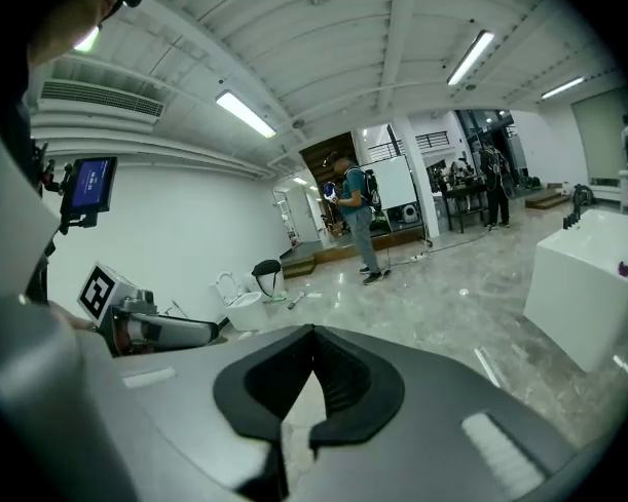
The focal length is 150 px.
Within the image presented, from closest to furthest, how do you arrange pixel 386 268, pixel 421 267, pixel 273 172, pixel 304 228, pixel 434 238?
pixel 421 267 → pixel 386 268 → pixel 434 238 → pixel 273 172 → pixel 304 228

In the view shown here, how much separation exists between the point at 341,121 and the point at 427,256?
116.60 inches

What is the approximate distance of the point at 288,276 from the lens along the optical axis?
3.27 meters

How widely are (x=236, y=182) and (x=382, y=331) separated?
141.68 inches

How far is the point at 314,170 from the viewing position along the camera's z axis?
3909 mm

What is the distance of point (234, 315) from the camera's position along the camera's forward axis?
1673 mm

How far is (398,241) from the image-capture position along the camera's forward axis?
2.94m

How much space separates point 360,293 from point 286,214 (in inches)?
155.23

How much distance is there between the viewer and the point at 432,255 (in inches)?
80.49

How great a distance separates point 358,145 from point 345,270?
2.86m

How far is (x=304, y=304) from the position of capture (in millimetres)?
2016

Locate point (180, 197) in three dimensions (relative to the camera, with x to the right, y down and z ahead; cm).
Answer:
(-190.5, -75.7, 173.9)

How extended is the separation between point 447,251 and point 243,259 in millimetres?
3493

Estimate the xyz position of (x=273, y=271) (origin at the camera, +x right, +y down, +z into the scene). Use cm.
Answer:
(-61.7, 31.7, 232.9)

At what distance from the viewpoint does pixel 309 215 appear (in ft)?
16.22

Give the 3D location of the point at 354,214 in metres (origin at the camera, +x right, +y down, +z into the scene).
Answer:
(0.474, -0.439, 1.770)

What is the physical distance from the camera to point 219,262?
87.96 inches

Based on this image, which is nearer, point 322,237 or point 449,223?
point 449,223

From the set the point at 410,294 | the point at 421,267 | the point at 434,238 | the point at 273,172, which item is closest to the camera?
the point at 410,294

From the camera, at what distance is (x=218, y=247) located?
2272 millimetres

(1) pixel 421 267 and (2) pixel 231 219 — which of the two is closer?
(1) pixel 421 267

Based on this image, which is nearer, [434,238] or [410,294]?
[410,294]

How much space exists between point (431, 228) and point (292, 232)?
4007 mm
